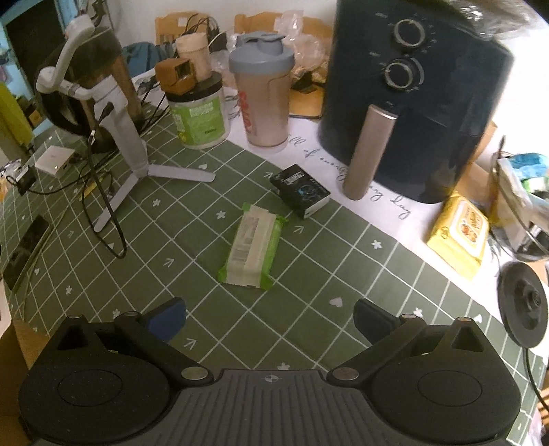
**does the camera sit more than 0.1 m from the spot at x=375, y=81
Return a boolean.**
True

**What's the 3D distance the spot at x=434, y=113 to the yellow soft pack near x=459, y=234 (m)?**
~0.166 m

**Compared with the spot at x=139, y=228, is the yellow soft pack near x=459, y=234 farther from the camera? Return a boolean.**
False

